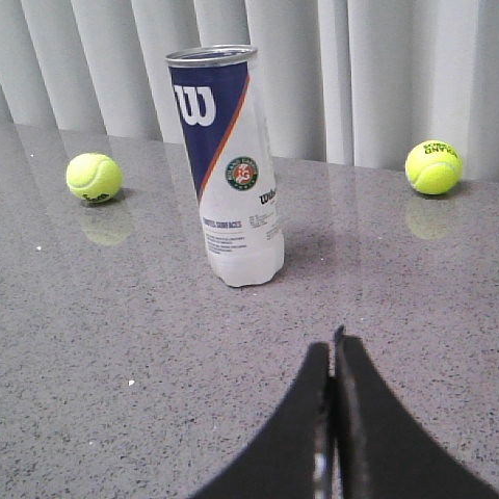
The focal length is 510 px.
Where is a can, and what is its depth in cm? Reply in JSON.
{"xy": [215, 78], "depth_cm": 37.7}
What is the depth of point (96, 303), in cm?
48.0
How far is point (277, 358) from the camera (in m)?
0.394
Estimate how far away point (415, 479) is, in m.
0.064
